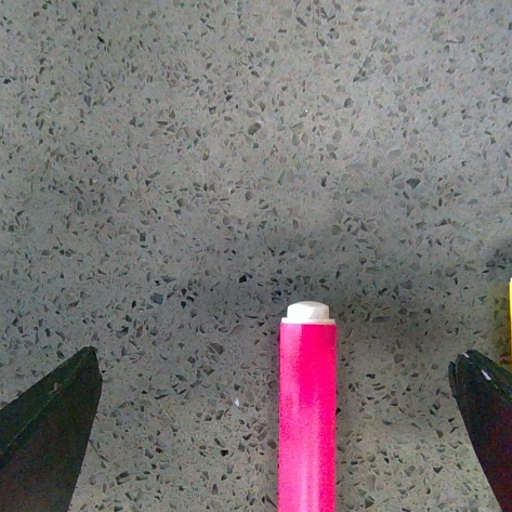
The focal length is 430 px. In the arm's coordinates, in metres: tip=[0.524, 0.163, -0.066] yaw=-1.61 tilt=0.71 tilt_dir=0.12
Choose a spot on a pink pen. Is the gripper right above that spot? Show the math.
Pink pen: pixel (306, 422)
Going straight down, the gripper lands at: (271, 358)
Gap right in the picture ≈ 0.010 m
Gap up in the picture ≈ -0.016 m
Picture right, in the arm's axes = (cos(yaw), sin(yaw)) = (cos(-1.61), sin(-1.61)) = (-0.039, -0.999)
Picture up, in the arm's axes = (-sin(yaw), cos(yaw)) = (0.999, -0.039)
Move = gap right × picture right + gap up × picture up = 0.010 × (-0.039, -0.999) + (-0.016) × (0.999, -0.039) = (-0.016, -0.009) m
Goal = tip + move = (0.524, 0.163) + (-0.016, -0.009) = (0.508, 0.154) m
Length of the move = √((-0.016)² + (-0.009)²) = 0.018 m
Lined up (within 0.02 m)? 0.018 < 0.02, so yes
